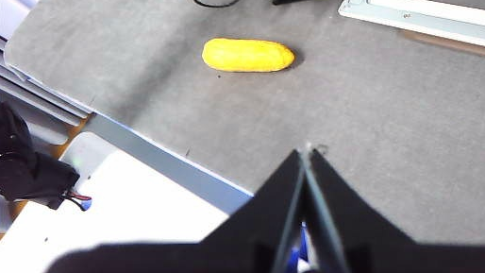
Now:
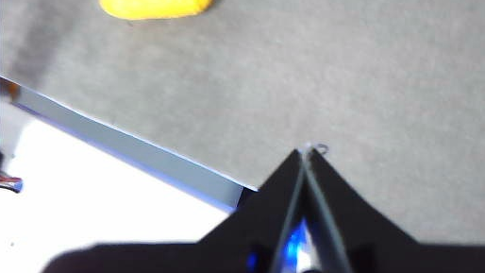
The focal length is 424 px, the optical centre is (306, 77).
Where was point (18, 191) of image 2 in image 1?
[85, 209]
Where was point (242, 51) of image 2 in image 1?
[313, 104]
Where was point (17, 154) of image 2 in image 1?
[93, 177]
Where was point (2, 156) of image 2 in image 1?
[77, 176]
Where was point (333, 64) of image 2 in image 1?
[393, 120]
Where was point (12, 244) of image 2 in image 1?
hidden
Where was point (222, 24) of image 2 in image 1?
[298, 81]
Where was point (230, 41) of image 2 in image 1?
[304, 95]
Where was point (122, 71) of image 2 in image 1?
[204, 112]
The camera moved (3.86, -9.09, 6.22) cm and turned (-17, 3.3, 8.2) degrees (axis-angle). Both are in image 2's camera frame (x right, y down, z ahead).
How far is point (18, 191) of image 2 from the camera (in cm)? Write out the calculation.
Match in image 1: (85, 209)
Lens distortion: small
With the camera's turn undone = (85, 209) rotated by (17, -3.3, -8.2) degrees = (79, 112)
Disparity in y = 112 - 191 = -79 px
Pixels from centre = 112 - 77 = 35 px
Depth = (focal length × move down - pixels from centre × move ahead) / disparity = (424 × (-9.09) - 35 × 6.22) / (-79) = (-3854.16 - 217.7) / (-79) = -4071.86 / (-79) = 51.5 cm
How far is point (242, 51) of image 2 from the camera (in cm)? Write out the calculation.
Match in image 1: (313, 104)
Lens distortion: small
With the camera's turn undone = (313, 104) rotated by (17, -3.3, -8.2) degrees = (283, -23)
Disparity in y = -23 - 51 = -74 px
Pixels from centre = -23 - 77 = -100 px
Depth = (focal length × move down - pixels from centre × move ahead) / disparity = (424 × (-9.09) - (-100) × 6.22) / (-74) = (-3854.16 - (-622)) / (-74) = -3232.16 / (-74) = 43.7 cm
